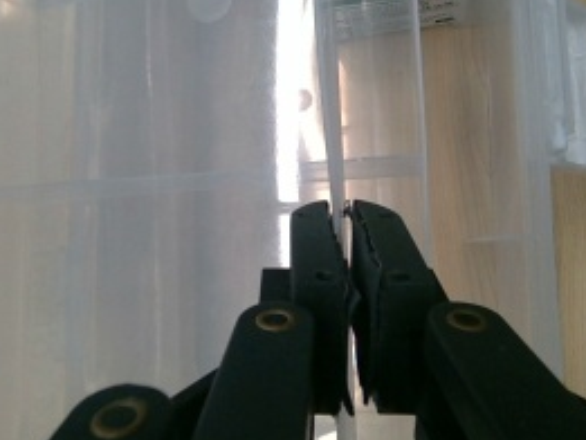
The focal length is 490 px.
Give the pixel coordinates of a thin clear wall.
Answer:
(331, 115)

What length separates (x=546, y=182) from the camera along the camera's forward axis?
16.1 centimetres

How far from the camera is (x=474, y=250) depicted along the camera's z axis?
0.845ft

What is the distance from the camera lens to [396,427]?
0.856ft

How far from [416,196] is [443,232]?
2.4 cm

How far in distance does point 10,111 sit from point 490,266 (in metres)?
0.273

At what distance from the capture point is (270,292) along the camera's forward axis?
9.1cm

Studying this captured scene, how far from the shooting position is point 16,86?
26.4 cm

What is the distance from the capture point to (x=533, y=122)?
16.7 cm

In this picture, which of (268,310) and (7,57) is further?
(7,57)

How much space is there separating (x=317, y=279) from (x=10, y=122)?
250 mm

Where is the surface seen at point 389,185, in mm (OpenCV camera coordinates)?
(54, -20, 275)

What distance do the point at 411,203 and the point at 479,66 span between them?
0.271 ft

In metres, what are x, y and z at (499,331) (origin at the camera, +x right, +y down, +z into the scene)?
(0.030, 0.016, 0.071)

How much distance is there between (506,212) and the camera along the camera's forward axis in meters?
0.254

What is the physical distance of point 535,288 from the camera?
15.4 cm

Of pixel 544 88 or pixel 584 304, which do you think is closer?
pixel 544 88

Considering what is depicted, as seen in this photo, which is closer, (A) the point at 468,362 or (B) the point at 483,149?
(A) the point at 468,362
